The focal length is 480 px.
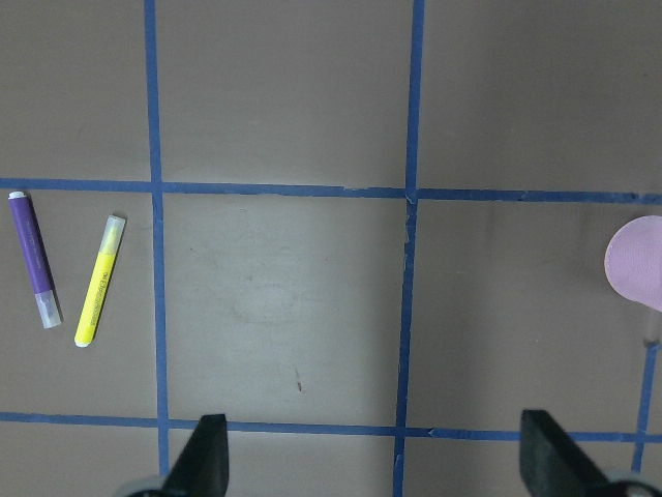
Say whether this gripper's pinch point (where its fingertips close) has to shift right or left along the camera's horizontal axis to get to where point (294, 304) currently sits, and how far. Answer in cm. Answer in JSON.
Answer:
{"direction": "left", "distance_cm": 5.1}

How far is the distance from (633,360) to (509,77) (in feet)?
0.984

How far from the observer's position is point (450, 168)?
1.462ft

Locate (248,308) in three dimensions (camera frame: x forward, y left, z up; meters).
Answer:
(0.470, 0.083, -0.056)

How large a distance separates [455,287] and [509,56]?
21.6 cm

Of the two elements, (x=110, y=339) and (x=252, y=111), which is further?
(x=110, y=339)

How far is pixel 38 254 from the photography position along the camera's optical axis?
460 mm

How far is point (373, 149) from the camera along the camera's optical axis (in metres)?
0.445

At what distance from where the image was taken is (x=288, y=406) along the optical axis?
48.5 cm

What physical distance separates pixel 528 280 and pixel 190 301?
1.074 feet

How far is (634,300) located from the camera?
0.460 meters

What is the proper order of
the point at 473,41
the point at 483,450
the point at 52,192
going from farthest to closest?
the point at 483,450 > the point at 52,192 > the point at 473,41

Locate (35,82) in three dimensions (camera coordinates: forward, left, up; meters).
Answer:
(0.441, 0.275, 0.155)

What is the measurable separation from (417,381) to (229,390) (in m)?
0.189

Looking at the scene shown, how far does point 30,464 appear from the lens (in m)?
0.501

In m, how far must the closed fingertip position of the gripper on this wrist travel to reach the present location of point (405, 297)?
0.311

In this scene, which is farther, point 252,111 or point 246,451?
point 246,451

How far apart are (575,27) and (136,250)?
453mm

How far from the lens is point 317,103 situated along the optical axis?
0.439 m

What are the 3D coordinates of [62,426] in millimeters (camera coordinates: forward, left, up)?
(494, 280, -181)

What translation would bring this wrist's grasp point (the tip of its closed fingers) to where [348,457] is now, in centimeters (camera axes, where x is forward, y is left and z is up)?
(33.2, -0.2, -15.4)

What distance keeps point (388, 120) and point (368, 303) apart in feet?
0.571

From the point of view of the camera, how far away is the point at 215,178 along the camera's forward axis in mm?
452

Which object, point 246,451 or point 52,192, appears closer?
point 52,192

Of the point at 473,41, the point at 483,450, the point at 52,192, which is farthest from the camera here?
the point at 483,450

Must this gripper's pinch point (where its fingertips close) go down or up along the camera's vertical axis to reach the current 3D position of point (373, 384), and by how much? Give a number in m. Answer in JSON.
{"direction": "down", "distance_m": 0.077}

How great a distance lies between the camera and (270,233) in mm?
458
